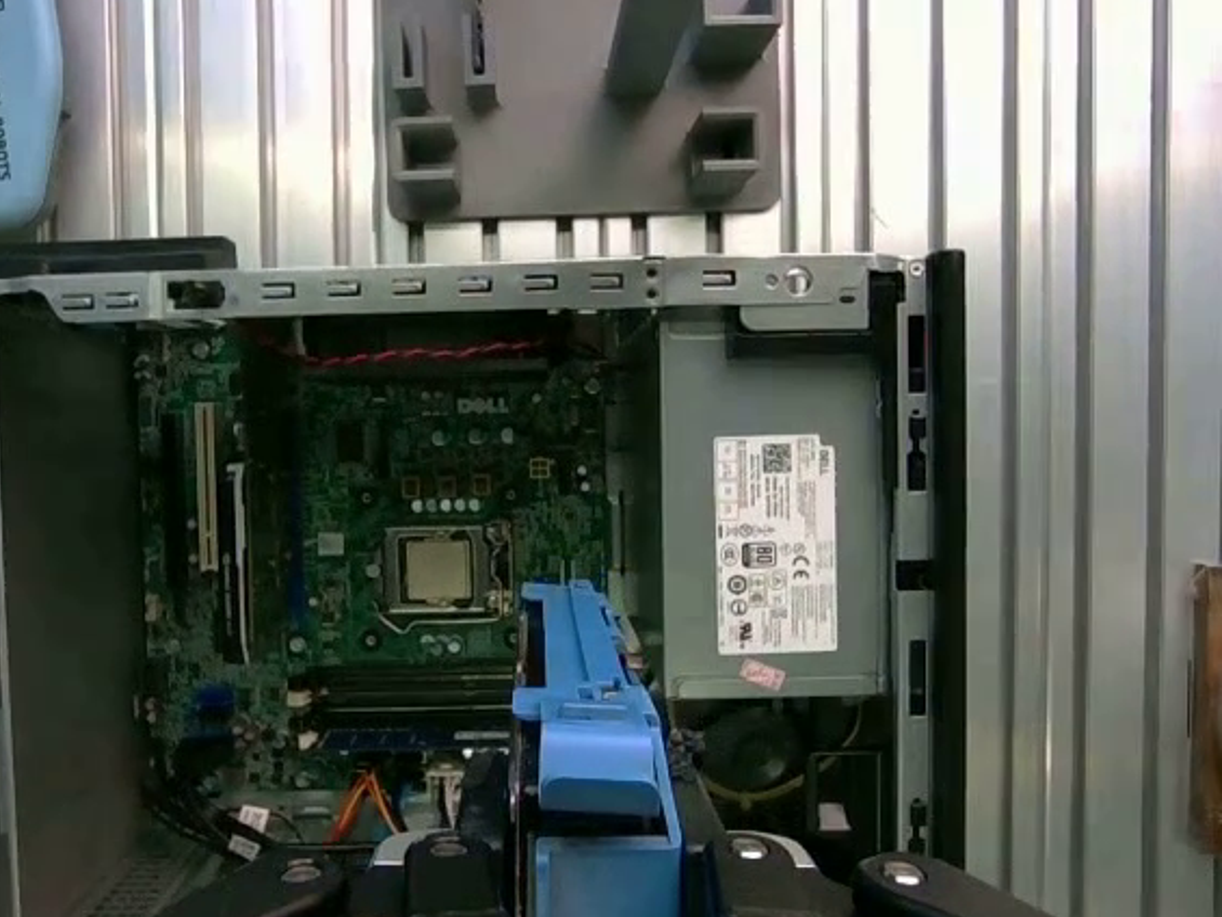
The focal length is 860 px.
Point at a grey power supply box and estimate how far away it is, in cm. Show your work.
Location: (766, 509)
Edge pixels: (780, 306), (786, 693)
Size in pixels = sqrt((786 - 780)^2 + (693 - 306)^2) = 387 px
Real size ≈ 13.6 cm
Depth = focal length * real size / size in pixels = 860 * 13.6 / 387 = 30.2 cm
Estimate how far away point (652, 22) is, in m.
0.362
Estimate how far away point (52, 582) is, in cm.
34.0
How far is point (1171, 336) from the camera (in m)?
0.453
